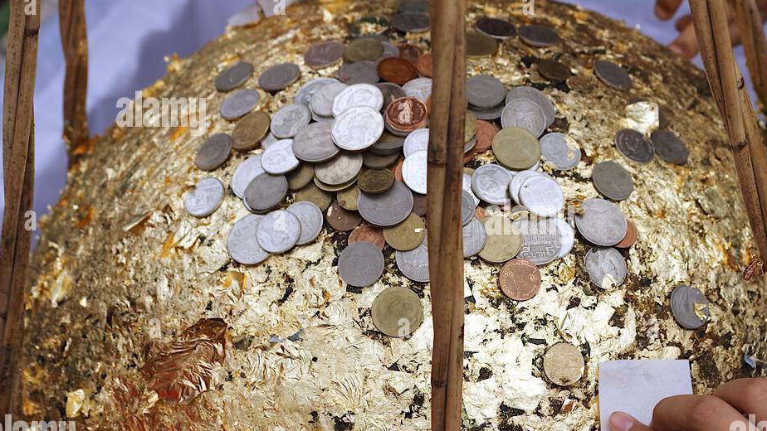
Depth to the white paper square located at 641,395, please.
0.537 meters
